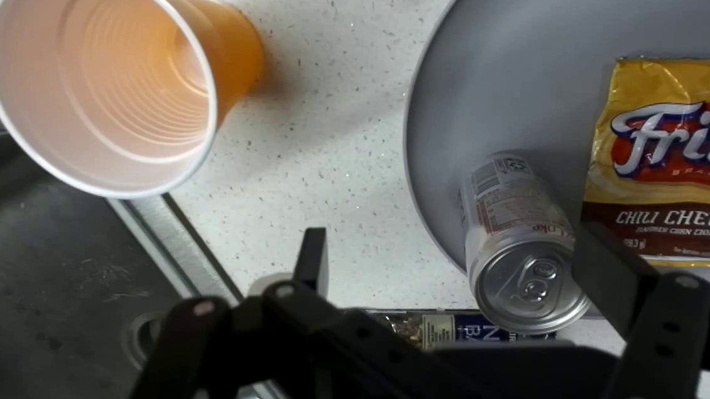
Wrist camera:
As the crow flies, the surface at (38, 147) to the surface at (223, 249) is 167 millimeters.
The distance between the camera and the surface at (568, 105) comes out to 274 millimeters.
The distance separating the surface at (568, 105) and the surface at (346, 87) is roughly 136 millimeters.
